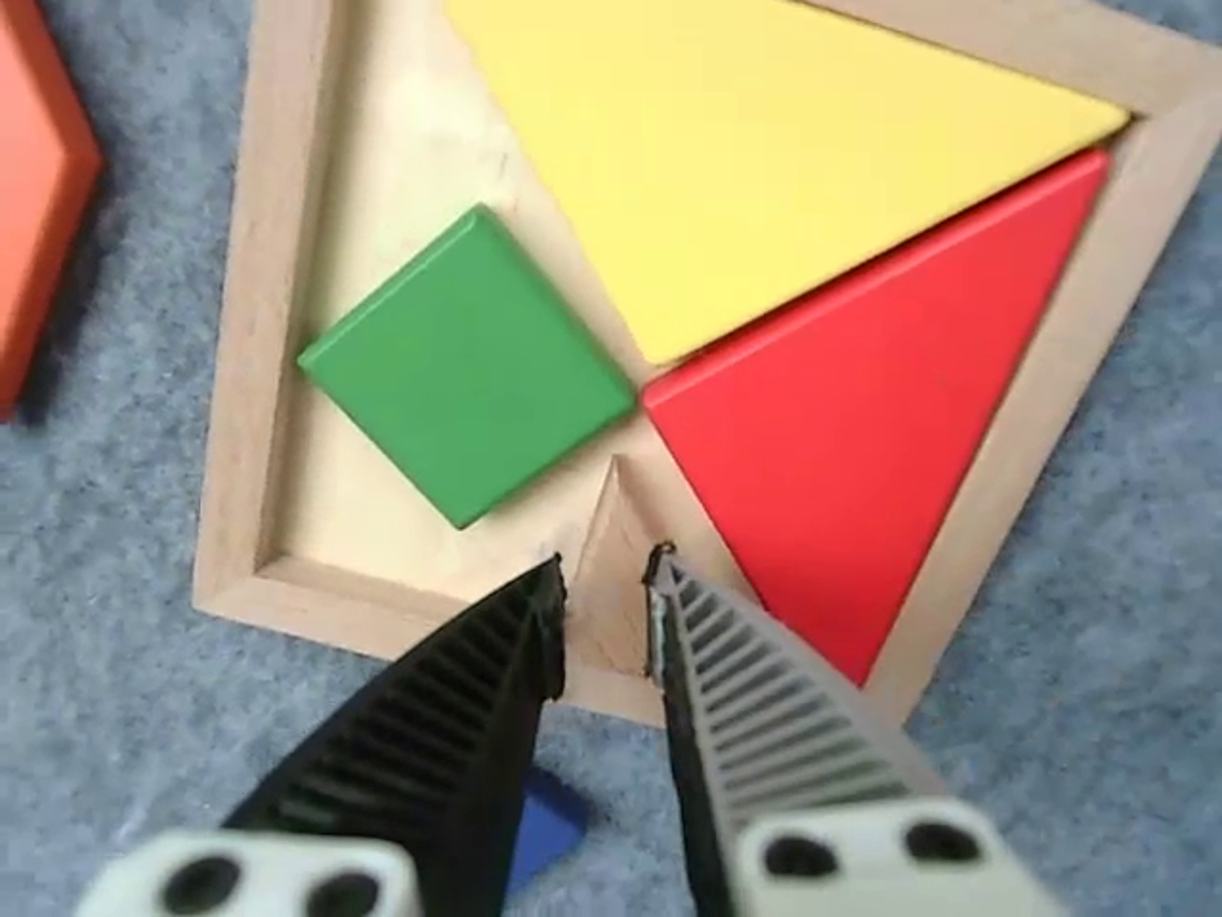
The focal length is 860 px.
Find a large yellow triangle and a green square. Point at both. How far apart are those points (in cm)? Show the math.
Large yellow triangle: at (732, 151), depth ≈ 11.2 cm
Green square: at (464, 367), depth ≈ 12.3 cm
Difference across the image ≈ 4.5 cm
Depth difference = 12.3 - 11.2 = 1.1 cm
Straight-line distance = √(difference across the image² + depth difference²) = √(4.5² + 1.1²) = 4.6 cm
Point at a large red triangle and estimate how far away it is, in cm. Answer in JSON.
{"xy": [825, 430], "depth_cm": 12.7}
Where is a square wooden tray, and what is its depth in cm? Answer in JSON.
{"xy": [375, 132], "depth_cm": 11.9}
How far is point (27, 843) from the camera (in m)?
0.179
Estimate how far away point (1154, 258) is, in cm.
11.6
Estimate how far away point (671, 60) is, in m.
0.108
